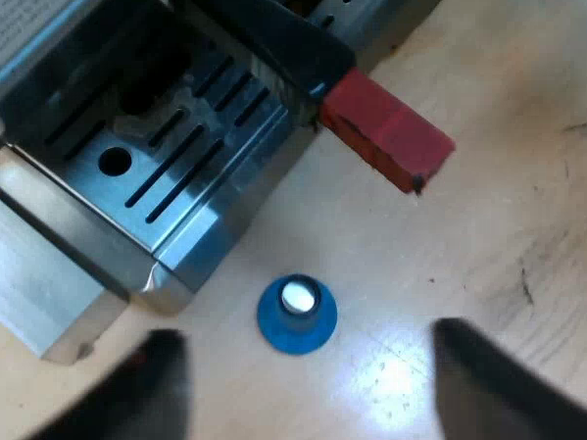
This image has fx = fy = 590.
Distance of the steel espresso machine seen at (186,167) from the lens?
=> 351 mm.
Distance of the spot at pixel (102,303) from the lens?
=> 343 mm.
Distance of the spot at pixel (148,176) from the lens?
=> 348 mm.
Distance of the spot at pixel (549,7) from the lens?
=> 452 mm.
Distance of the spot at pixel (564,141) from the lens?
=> 417 mm.
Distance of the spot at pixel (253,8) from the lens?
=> 216 mm.
